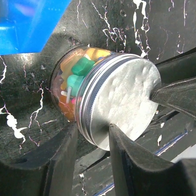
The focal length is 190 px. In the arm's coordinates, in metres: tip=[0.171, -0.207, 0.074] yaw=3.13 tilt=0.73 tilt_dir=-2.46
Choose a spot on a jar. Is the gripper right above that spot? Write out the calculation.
Jar: at (64, 92)
Going straight down, the gripper lands at: (92, 127)
Offset right in the picture: about -0.009 m
Offset up in the picture: about 0.023 m
Picture right, in the arm's axes = (cos(yaw), sin(yaw)) = (cos(3.13), sin(3.13)) = (-1.000, 0.012)
Picture up, in the arm's axes = (-sin(yaw), cos(yaw)) = (-0.012, -1.000)
Move = offset right * picture right + offset up * picture up = -0.009 * (-1.000, 0.012) + 0.023 * (-0.012, -1.000) = (0.009, -0.023) m
New position = tip + move = (0.171, -0.207) + (0.009, -0.023) = (0.180, -0.230) m
Distance to move = sqrt(0.009^2 + (-0.023)^2) = 0.025 m
Lined up (within 0.02 m)? 0.025 >= 0.02, so no
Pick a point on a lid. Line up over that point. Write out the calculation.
Lid: at (122, 101)
Going straight down, the gripper lands at: (92, 127)
Offset right in the picture: about 0.022 m
Offset up in the picture: about 0.020 m
Picture right, in the arm's axes = (cos(yaw), sin(yaw)) = (cos(3.13), sin(3.13)) = (-1.000, 0.012)
Picture up, in the arm's axes = (-sin(yaw), cos(yaw)) = (-0.012, -1.000)
Move = offset right * picture right + offset up * picture up = 0.022 * (-1.000, 0.012) + 0.020 * (-0.012, -1.000) = (-0.022, -0.020) m
New position = tip + move = (0.171, -0.207) + (-0.022, -0.020) = (0.149, -0.227) m
Distance to move = sqrt((-0.022)^2 + (-0.020)^2) = 0.030 m
Already lined up (within 0.02 m)? 0.030 >= 0.02, so no
